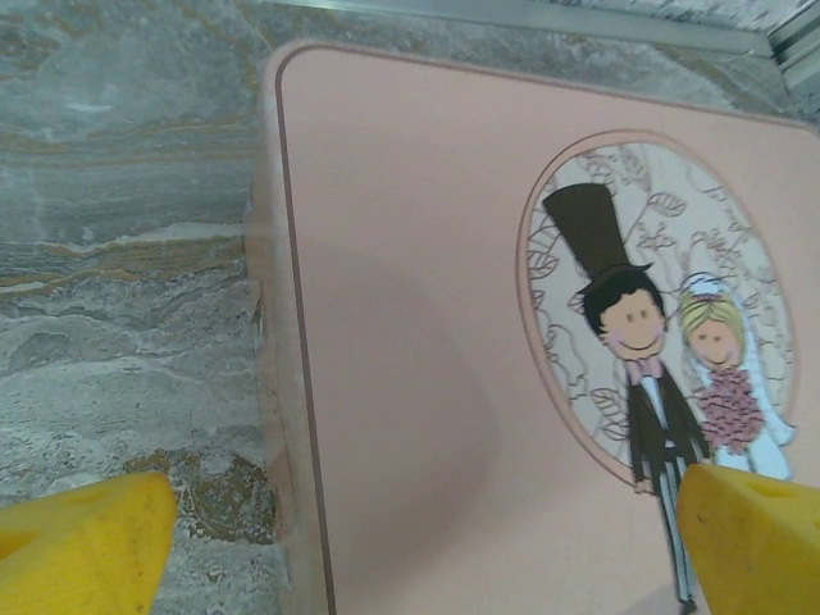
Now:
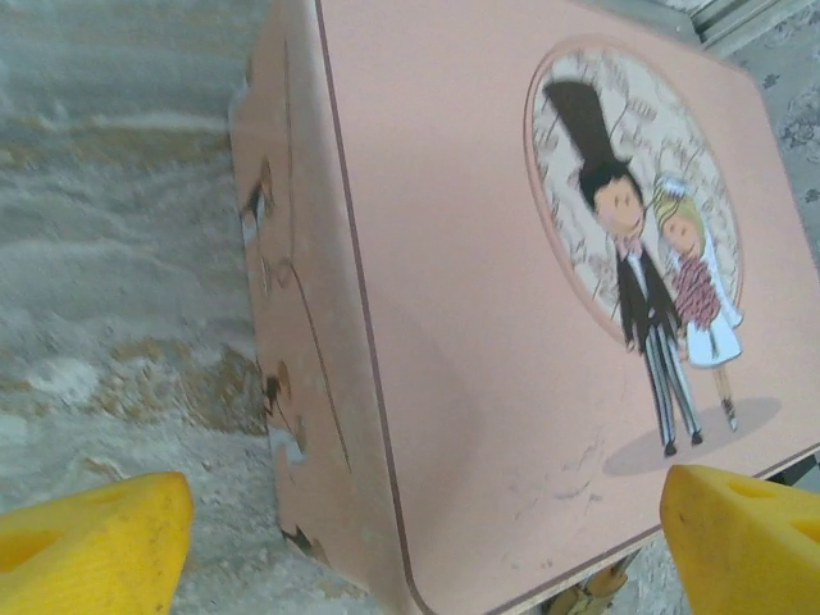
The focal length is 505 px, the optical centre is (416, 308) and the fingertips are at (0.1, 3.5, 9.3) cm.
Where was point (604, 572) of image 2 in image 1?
out of view
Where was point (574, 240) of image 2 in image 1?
[573, 373]
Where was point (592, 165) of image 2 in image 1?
[600, 281]
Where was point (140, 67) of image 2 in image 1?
[162, 182]
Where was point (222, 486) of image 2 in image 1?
[226, 597]
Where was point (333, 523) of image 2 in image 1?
out of view
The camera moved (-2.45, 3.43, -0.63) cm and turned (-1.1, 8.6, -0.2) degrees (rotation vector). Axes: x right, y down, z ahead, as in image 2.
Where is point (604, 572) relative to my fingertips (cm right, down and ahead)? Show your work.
Same point in image 1: out of view, so can't triangulate
Depth by eye ≈ 20.6 cm
Right of the camera ≈ 7.8 cm
Down from the camera ≈ 10.9 cm
Offset = (right, down, depth) − fingertips = (7.8, 10.9, 20.6) − (0.1, 3.5, 9.3) = (7.7, 7.4, 11.3) cm
Between the fingers? no
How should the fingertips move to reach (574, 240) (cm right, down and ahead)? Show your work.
Same point in image 1: (573, 373)
Lens distortion: small
Without the rotation = (573, 373) rotated by (1.1, -8.6, 0.2) degrees = (493, 362)
Shift in y = 362 − 240 = 122 px
Pixels from centre = 362 − 308 = 54 px
Depth = (focal length × move down − pixels from centre × move ahead) ÷ shift = (505 × 3.43 − 54 × (-0.63)) ÷ 122 = (1732.15 − (-34.02)) ÷ 122 = 1766.17 ÷ 122 = 14.5 cm
Right of the camera = (x − centre x) × depth ÷ focal length = (574 − 416) × 14.5 ÷ 505 = 4.5 cm
Down from the camera = (y − centre y) × depth ÷ focal length = (240 − 308) × 14.5 ÷ 505 = -2.0 cm
Offset = (right, down, depth) − fingertips = (4.5, -2.0, 14.5) − (0.1, 3.5, 9.3) = (4.4, -5.5, 5.2) cm
Between the fingers? no
